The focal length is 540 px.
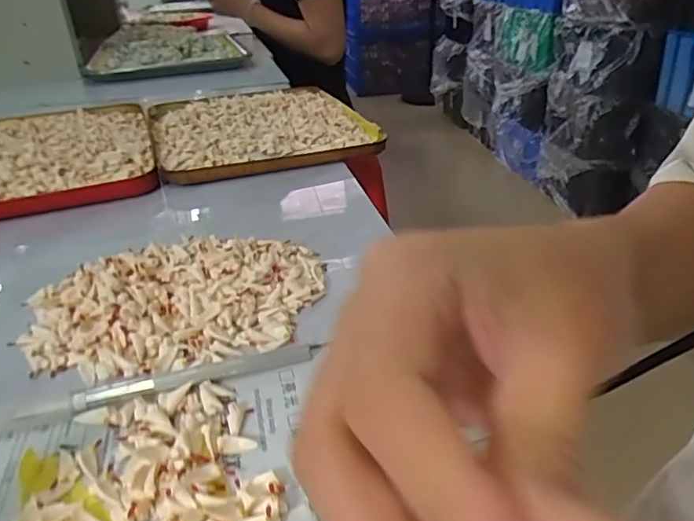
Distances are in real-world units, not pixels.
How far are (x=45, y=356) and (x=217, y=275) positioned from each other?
88mm

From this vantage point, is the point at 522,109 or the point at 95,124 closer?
the point at 95,124

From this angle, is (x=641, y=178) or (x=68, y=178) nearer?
(x=68, y=178)

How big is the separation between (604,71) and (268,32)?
1290 millimetres

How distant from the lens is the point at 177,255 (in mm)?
308

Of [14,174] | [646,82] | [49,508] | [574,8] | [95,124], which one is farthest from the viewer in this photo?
[574,8]

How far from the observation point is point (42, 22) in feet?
2.777

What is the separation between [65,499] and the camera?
193mm

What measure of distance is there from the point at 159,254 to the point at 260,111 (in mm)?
320

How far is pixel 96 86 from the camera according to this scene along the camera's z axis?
31.37 inches

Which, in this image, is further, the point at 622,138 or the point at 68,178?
the point at 622,138

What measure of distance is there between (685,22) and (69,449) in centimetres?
206.9

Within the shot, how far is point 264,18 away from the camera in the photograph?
1.235 m

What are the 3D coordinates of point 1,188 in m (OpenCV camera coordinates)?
(-0.267, -0.056, 0.422)

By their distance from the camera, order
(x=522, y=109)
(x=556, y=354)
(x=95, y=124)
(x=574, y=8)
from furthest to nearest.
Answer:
(x=522, y=109) > (x=574, y=8) > (x=95, y=124) > (x=556, y=354)

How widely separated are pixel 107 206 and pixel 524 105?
2527 millimetres

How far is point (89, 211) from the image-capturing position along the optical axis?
413 millimetres

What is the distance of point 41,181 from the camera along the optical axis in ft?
1.410

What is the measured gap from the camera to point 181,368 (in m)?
0.243

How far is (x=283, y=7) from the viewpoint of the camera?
1258mm

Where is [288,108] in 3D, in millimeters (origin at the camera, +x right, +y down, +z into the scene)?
(-65, -169, 598)

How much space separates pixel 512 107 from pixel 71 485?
2.764 metres

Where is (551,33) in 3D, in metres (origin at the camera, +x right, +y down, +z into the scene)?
(0.885, -0.982, 2.305)
